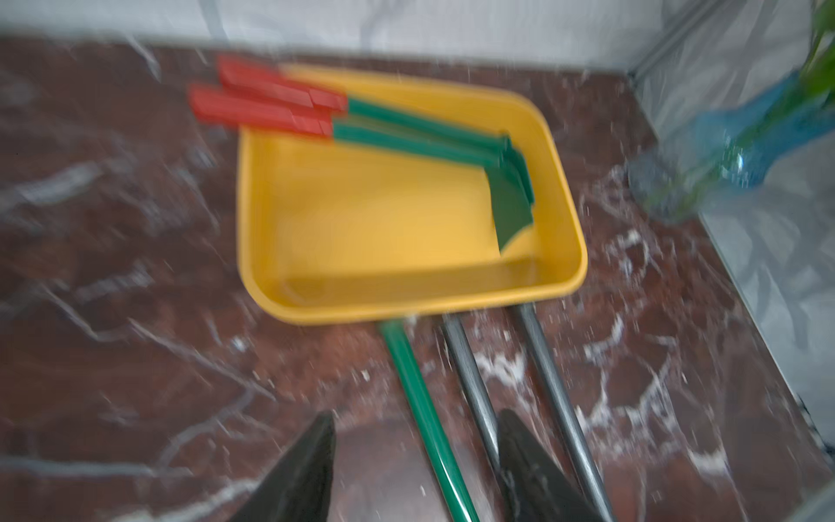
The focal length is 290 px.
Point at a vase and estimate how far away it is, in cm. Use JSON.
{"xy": [700, 167], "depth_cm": 42.2}
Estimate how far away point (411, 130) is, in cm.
34.6
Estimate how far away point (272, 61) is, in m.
0.383
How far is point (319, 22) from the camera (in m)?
0.423
